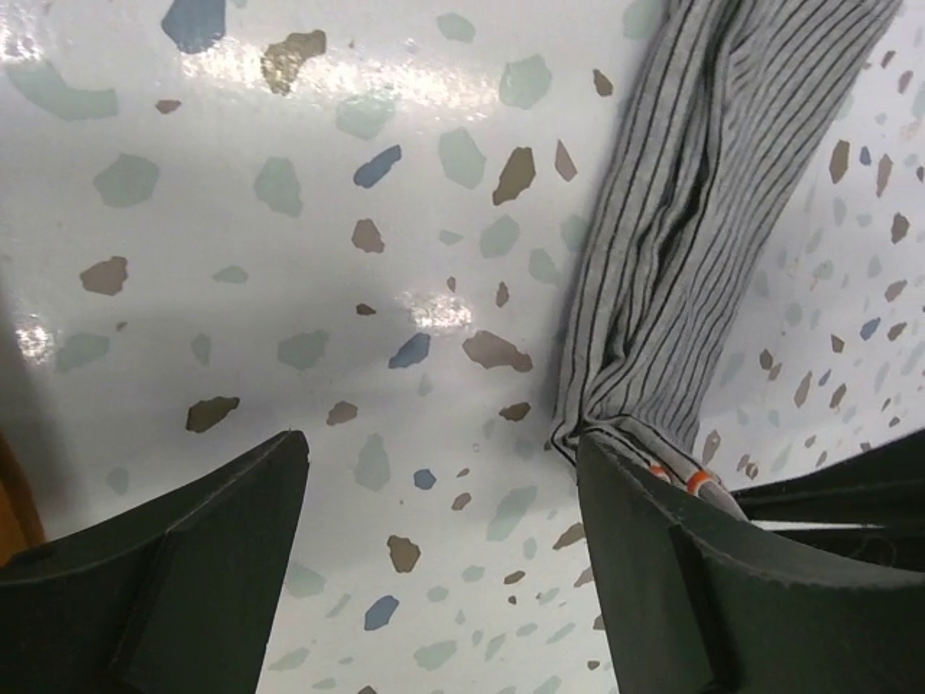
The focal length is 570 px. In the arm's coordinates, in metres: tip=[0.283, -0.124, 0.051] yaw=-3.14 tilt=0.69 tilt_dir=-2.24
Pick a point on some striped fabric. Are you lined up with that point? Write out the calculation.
Striped fabric: pixel (746, 80)
Spot straight below the gripper: (387, 391)
Gap right in the image: about 0.141 m
Gap up in the image: about 0.102 m
Image right, in the arm's axes = (cos(yaw), sin(yaw)) = (cos(-3.14), sin(-3.14)) = (-1.000, -0.002)
Image up, in the arm's axes = (-sin(yaw), cos(yaw)) = (0.002, -1.000)
Move = gap right * image right + gap up * image up = 0.141 * (-1.000, -0.002) + 0.102 * (0.002, -1.000) = (-0.141, -0.102) m
New position = tip + move = (0.283, -0.124) + (-0.141, -0.102) = (0.142, -0.226) m
Length of the move = sqrt((-0.141)^2 + (-0.102)^2) = 0.174 m
Lined up (within 0.02 m)? 0.174 >= 0.02, so no
